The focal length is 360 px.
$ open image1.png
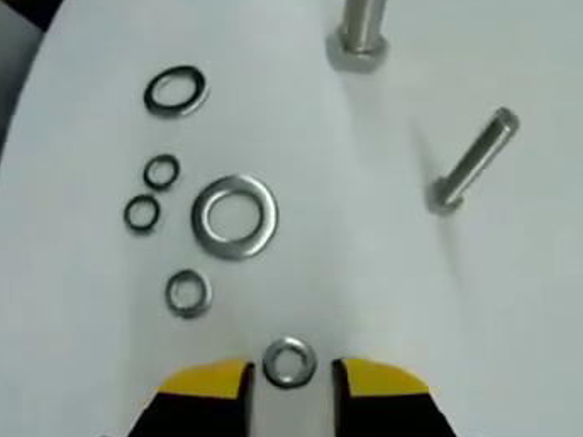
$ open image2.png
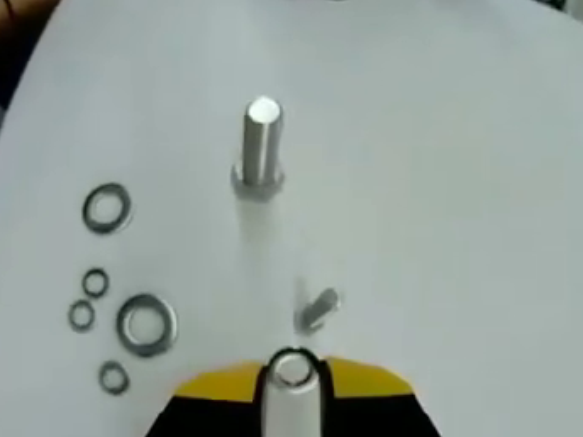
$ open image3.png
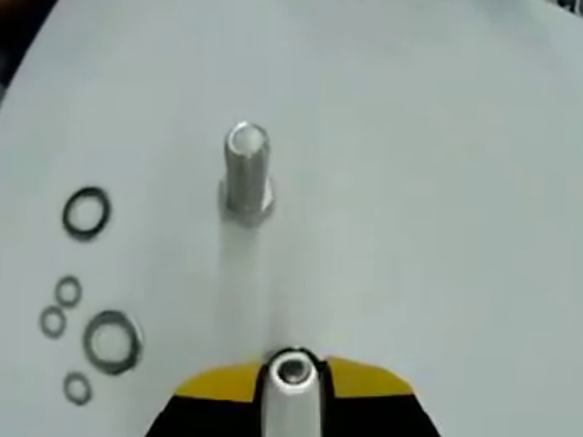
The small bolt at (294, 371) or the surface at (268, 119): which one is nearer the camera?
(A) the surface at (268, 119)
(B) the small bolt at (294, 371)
(B) the small bolt at (294, 371)

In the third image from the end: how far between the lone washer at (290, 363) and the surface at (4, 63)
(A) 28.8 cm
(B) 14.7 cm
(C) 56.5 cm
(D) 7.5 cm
(A) 28.8 cm

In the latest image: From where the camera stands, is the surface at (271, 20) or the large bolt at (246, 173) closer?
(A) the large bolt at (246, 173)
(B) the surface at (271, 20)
(A) the large bolt at (246, 173)

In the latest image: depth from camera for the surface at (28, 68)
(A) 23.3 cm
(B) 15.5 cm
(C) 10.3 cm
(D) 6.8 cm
(A) 23.3 cm

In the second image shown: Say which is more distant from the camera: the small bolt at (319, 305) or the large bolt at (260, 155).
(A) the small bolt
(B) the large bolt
(B) the large bolt

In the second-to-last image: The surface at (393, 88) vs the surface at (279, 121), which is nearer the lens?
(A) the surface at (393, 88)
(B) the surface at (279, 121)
(B) the surface at (279, 121)

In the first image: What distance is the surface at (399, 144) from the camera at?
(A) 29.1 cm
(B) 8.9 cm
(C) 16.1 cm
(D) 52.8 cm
(C) 16.1 cm

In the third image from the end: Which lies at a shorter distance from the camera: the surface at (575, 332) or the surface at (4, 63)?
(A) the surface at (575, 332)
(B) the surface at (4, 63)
(A) the surface at (575, 332)

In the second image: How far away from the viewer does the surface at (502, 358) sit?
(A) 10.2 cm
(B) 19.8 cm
(B) 19.8 cm

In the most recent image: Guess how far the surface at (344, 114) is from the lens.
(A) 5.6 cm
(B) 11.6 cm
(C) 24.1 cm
(C) 24.1 cm

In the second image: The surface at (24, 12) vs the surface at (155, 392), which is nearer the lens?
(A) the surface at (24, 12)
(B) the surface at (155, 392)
(B) the surface at (155, 392)

